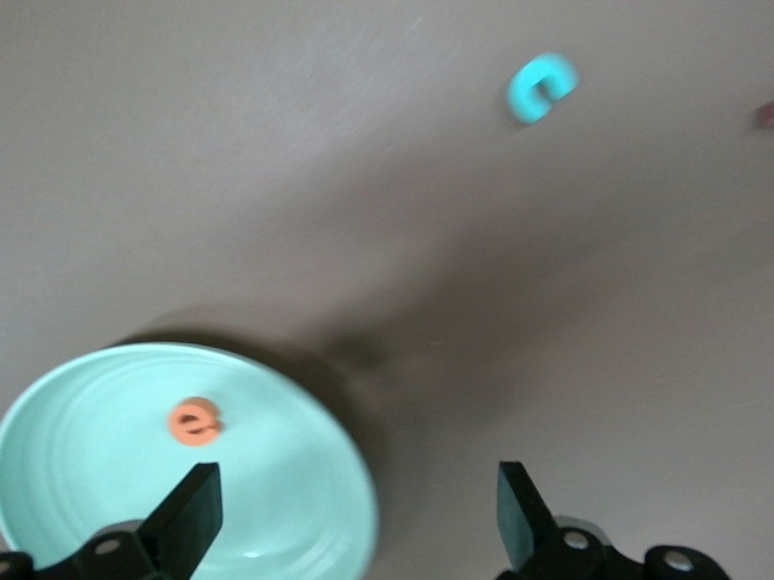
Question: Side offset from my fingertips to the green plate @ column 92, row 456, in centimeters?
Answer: left by 15.4

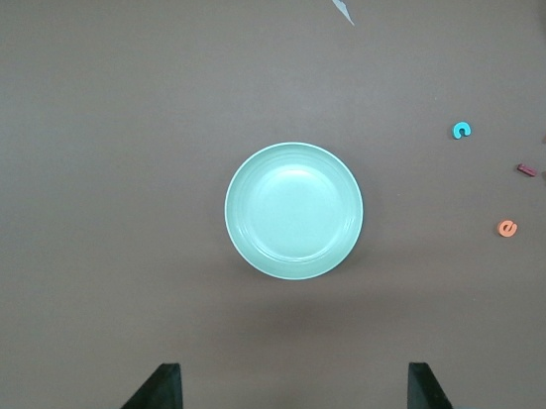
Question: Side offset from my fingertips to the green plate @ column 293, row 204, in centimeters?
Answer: left by 2.9

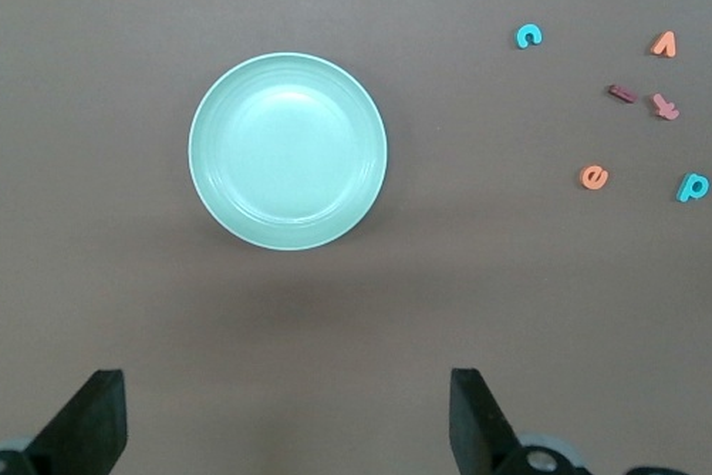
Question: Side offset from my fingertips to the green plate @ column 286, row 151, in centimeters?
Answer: left by 2.9

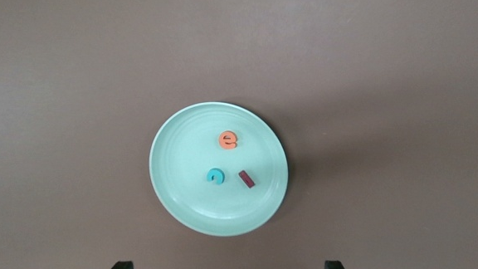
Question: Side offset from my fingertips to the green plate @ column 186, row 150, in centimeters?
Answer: left by 8.4

